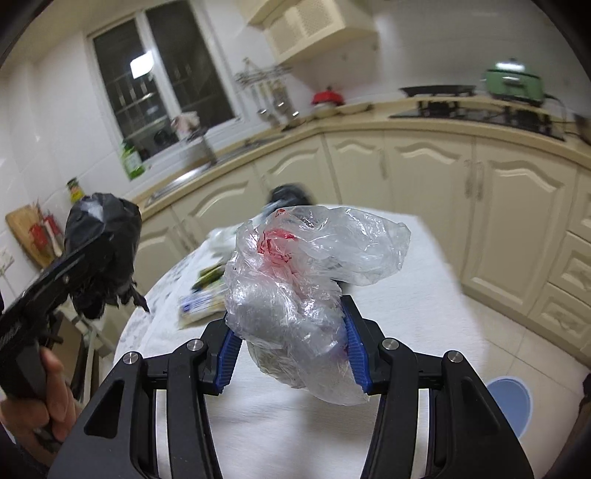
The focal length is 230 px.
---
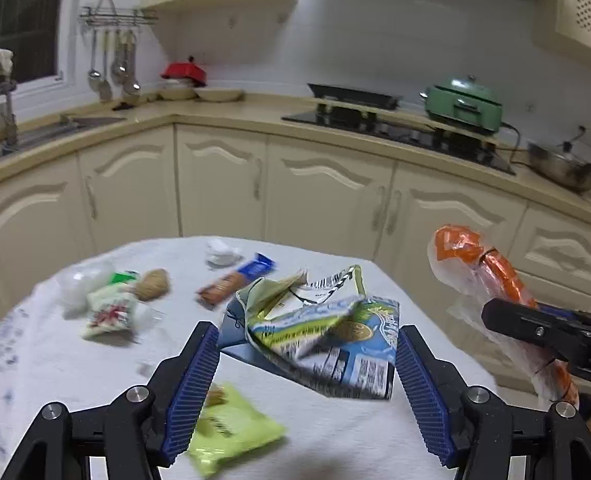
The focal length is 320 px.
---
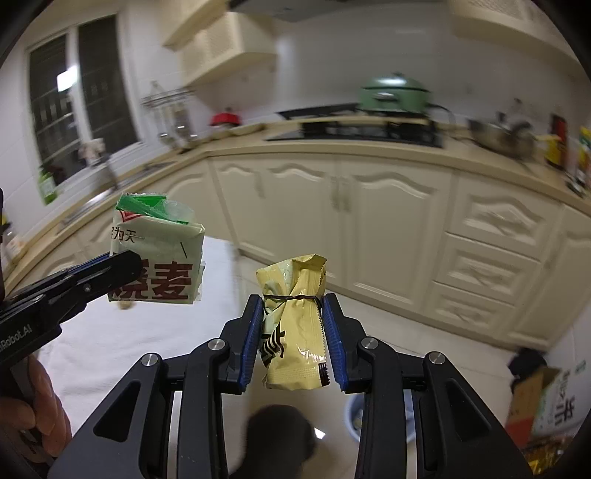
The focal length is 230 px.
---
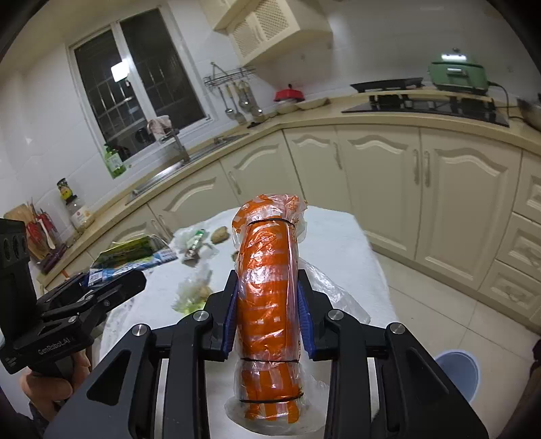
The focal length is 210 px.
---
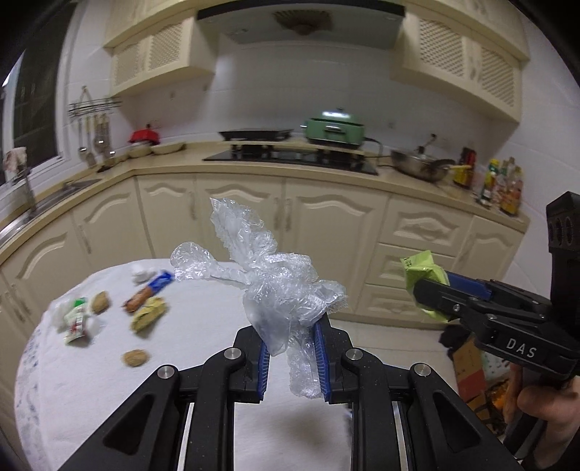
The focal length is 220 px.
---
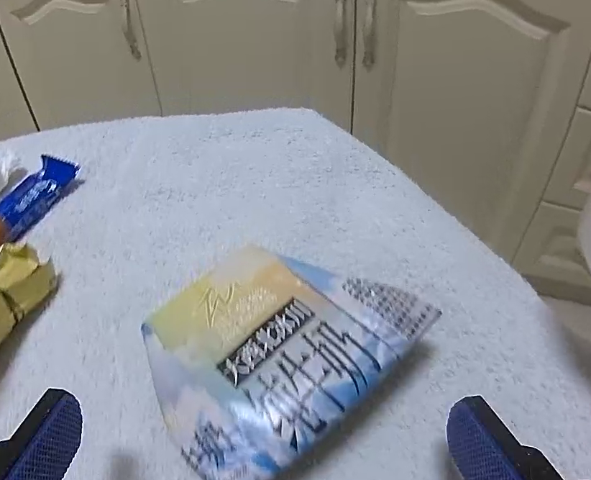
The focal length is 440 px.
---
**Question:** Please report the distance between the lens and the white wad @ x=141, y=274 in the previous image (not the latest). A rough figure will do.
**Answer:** The camera is 35 cm from the white wad @ x=141, y=274 in the previous image (not the latest).

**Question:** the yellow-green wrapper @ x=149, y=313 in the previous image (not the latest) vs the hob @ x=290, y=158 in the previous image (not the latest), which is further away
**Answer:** The hob is further away.

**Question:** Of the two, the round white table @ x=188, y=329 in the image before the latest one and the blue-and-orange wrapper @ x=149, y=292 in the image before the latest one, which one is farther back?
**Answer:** The more distant is the blue-and-orange wrapper.

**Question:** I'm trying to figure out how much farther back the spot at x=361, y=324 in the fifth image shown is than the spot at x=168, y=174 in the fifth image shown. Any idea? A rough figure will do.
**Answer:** 23 cm, approximately.

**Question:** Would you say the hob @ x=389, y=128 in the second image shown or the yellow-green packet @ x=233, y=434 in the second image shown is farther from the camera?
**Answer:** I'd go with the hob.

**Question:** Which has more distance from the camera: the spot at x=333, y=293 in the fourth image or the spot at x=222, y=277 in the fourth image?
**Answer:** The spot at x=222, y=277 in the fourth image, I'd say.

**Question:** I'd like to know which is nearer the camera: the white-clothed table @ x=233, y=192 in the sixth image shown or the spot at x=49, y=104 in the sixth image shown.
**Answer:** Going with the white-clothed table @ x=233, y=192 in the sixth image shown.

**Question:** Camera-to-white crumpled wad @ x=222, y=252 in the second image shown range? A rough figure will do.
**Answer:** It's 45 cm away.

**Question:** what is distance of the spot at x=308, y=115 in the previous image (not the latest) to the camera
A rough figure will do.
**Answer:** 124 cm, roughly.

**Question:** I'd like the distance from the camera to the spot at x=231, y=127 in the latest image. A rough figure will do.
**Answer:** Its depth is about 27 cm.

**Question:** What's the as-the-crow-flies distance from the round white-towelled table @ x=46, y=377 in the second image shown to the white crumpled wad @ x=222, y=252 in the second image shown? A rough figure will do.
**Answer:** My estimate is 29 cm.

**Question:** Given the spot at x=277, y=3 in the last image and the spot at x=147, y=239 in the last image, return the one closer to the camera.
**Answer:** The nearer one is the spot at x=147, y=239 in the last image.

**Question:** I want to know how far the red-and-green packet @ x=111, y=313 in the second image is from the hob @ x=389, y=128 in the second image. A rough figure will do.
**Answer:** About 104 cm.

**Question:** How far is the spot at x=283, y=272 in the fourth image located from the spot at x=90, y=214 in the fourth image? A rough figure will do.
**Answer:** roughly 166 cm

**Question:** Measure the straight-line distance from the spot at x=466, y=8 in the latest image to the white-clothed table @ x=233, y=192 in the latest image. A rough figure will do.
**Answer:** I get 65 cm.

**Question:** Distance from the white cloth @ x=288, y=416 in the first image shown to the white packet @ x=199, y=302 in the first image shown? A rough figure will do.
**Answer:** Estimated: 23 cm.

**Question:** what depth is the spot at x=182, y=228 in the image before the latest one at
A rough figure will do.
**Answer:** Looks like 117 cm.

